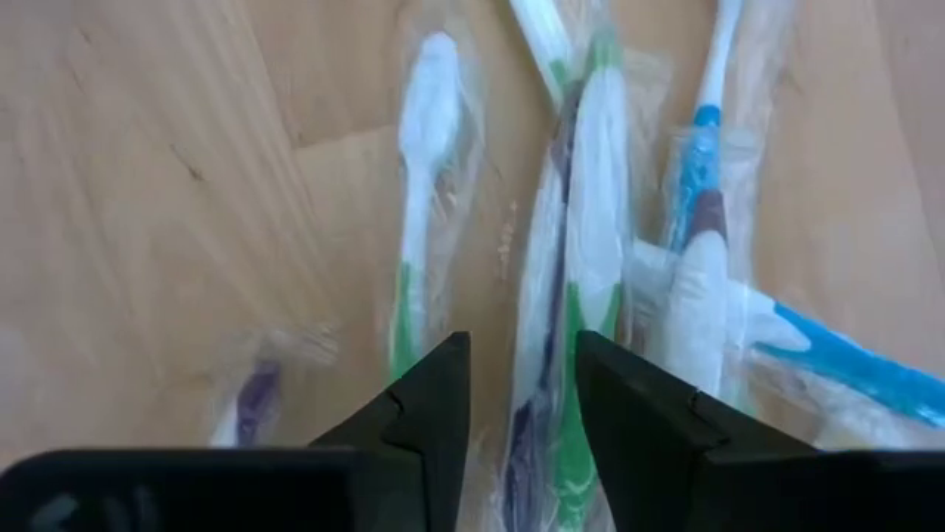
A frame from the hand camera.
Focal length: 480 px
(1) The toothbrush at <431, 116>: how far in front of the fingers, along the direction the hand points in cm?
Solution: ~3.0cm.
(2) What side-to-side motion aligns the claw with the toothbrush at <431, 116> in cm?
Solution: 2.1cm left.
